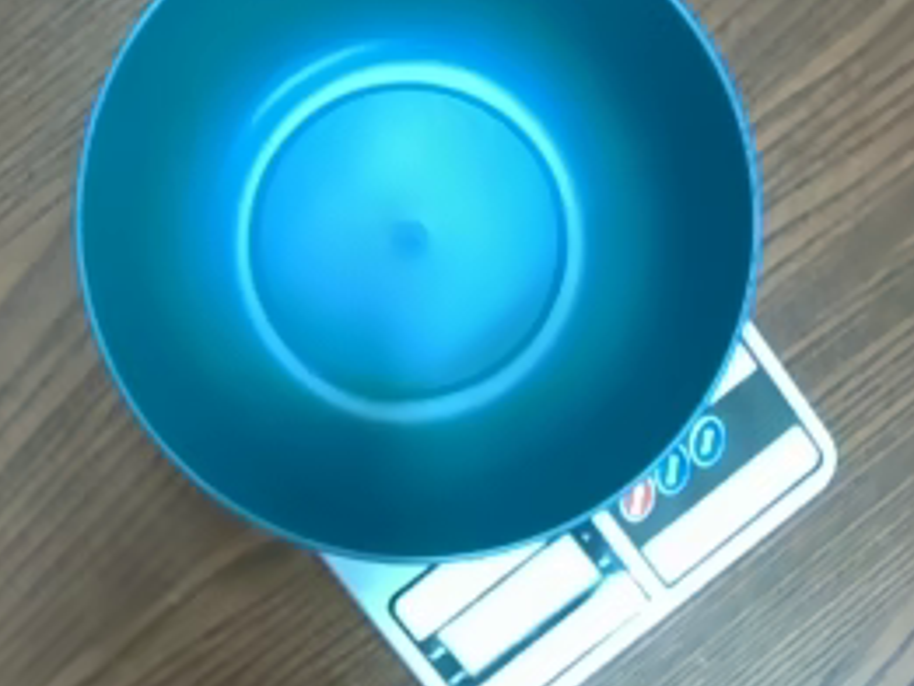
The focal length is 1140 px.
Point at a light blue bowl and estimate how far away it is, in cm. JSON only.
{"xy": [414, 215], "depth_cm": 34.2}
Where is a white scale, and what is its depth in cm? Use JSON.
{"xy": [586, 582], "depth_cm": 36.4}
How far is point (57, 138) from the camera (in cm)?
37.3
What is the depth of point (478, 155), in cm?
34.2
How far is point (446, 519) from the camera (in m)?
0.295
